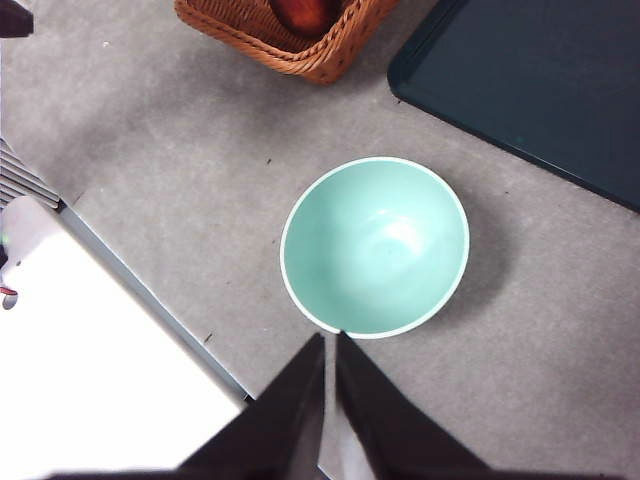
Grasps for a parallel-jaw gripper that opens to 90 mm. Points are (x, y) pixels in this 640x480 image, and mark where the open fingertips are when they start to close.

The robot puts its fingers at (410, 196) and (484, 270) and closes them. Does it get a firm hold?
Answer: No

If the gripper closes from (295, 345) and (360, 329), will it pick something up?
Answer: No

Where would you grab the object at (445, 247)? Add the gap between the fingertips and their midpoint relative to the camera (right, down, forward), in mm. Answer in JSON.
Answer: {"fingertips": [[399, 260], [493, 202]], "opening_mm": 70, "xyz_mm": [76, -5, 291]}

